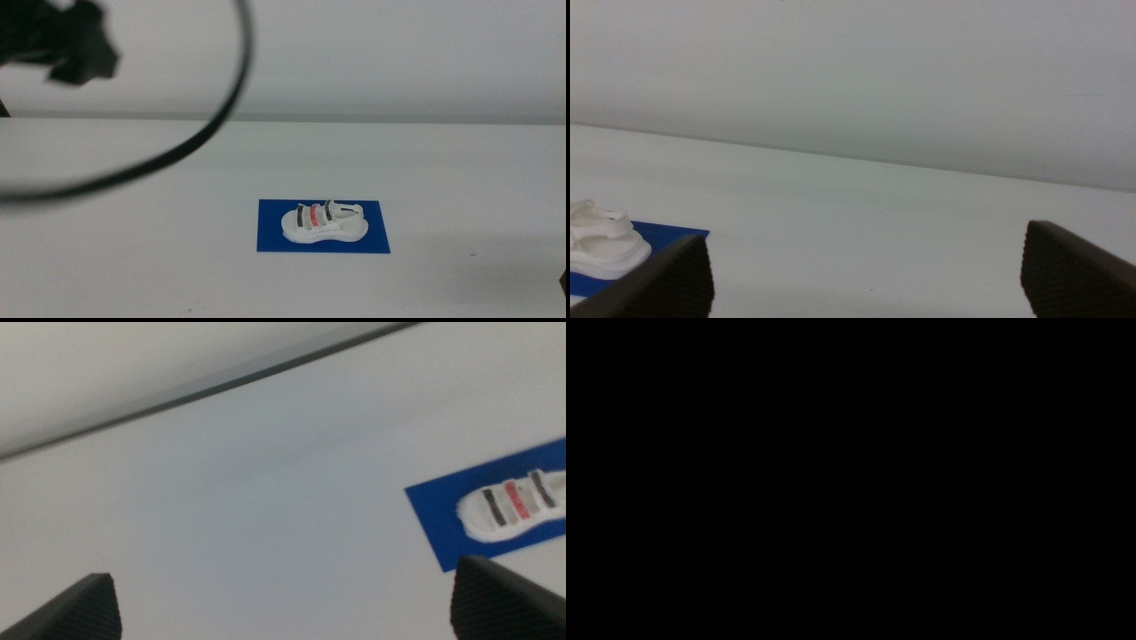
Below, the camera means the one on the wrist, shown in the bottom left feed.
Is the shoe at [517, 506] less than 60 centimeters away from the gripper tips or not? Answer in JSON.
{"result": true}
